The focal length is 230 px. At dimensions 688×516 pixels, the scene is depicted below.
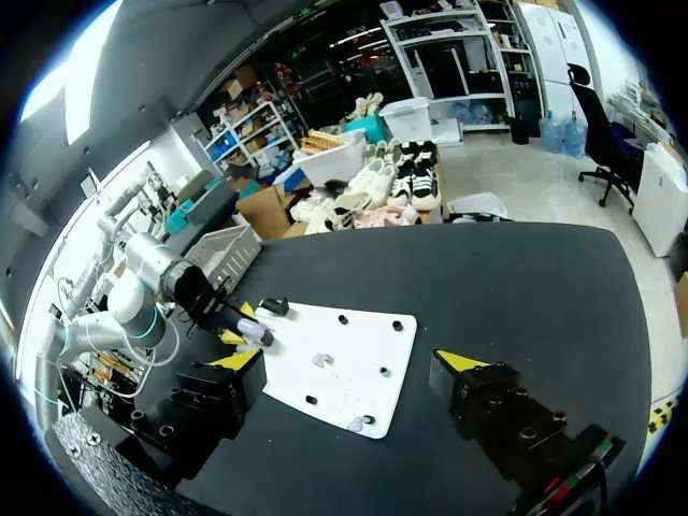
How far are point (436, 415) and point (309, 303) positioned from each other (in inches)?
10.54

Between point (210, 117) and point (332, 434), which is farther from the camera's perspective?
point (210, 117)

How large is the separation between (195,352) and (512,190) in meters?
2.105

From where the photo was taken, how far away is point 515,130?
1692 mm

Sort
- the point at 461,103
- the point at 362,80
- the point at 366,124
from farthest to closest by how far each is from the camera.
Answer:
the point at 362,80
the point at 461,103
the point at 366,124

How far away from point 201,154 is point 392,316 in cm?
542.9

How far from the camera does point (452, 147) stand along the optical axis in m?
2.199

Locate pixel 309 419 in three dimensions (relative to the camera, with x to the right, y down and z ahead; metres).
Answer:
(-0.051, 0.194, 0.244)

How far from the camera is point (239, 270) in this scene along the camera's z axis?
53.6cm

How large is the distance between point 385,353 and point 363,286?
12.4cm

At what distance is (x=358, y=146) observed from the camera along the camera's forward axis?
3.690ft

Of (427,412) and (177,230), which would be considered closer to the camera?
(427,412)

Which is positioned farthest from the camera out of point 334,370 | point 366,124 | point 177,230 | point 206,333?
point 177,230

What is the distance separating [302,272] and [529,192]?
6.049ft

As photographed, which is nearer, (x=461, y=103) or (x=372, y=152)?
(x=372, y=152)

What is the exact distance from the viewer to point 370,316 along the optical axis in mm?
306

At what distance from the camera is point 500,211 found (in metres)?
1.246

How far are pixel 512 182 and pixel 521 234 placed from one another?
1737 millimetres

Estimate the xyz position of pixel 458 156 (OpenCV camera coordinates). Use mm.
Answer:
(1177, -1220, 2013)

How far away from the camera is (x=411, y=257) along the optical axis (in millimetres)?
357

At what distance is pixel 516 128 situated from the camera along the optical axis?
65.70 inches

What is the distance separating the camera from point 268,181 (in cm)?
317.0

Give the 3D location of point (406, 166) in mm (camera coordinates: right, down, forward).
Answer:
(261, -468, 923)
